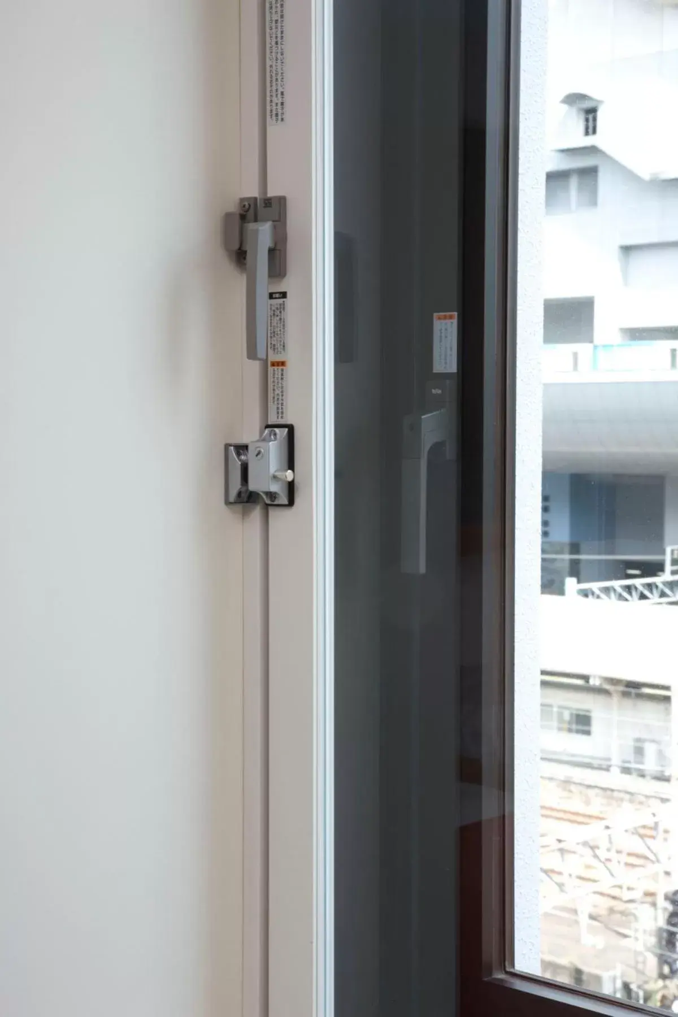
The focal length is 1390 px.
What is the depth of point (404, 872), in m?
1.164
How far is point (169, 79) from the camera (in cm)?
107.9
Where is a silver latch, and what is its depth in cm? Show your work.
Location: (258, 259)
Edge pixels: (256, 358), (258, 199)
Span in the image = √((258 − 256)² + (358 − 199)²) = 159 px
True span ≈ 12.8 cm
Distance = focal length × true span ÷ span in the image = 1390 × 12.8 ÷ 159 = 111.9 cm
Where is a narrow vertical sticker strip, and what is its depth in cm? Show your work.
Location: (278, 358)
Edge pixels: (278, 292), (278, 423)
Span in the image = 423 − 292 = 131 px
True span ≈ 10.8 cm
Distance = focal length × true span ÷ span in the image = 1390 × 10.8 ÷ 131 = 114.6 cm
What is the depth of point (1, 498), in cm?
96.0
